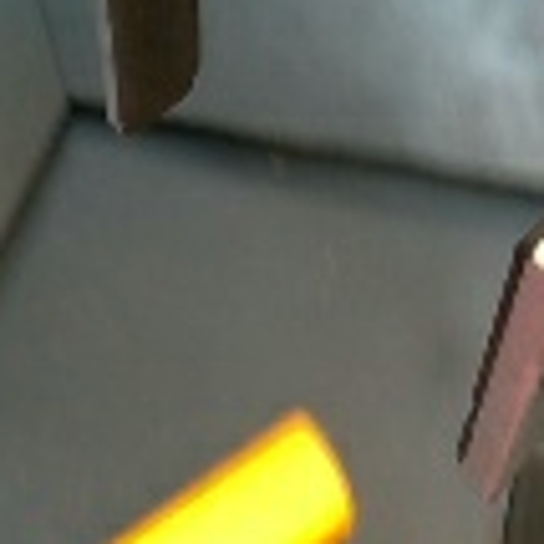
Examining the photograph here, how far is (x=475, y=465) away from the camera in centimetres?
13.4

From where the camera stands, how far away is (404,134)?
344 millimetres

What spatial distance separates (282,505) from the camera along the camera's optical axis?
23.8cm

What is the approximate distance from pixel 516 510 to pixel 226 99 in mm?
191

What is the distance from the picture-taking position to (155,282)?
0.322 m

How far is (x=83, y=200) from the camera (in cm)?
34.9

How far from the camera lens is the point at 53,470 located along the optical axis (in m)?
0.274

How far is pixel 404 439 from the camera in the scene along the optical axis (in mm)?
278

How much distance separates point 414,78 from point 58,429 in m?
0.181

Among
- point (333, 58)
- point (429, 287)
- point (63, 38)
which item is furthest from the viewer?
point (63, 38)

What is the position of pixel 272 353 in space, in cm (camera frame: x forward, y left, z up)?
(30.0, 0.0, -2.3)

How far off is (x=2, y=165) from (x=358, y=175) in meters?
0.151

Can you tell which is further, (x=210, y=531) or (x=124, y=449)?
(x=124, y=449)

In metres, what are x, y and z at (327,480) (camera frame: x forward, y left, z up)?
(0.243, -0.017, -0.048)

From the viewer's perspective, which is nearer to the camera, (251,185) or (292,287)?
(292,287)

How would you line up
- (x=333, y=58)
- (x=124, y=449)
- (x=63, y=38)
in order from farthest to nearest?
(x=63, y=38) → (x=333, y=58) → (x=124, y=449)

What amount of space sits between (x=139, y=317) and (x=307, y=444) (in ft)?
0.306

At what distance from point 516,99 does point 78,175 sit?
0.615 feet

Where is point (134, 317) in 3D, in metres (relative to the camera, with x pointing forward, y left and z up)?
(0.311, 0.054, -0.014)

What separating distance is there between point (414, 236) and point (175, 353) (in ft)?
0.347

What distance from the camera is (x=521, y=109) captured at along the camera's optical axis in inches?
13.20

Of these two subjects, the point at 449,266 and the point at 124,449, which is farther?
the point at 449,266

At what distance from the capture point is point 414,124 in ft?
1.126
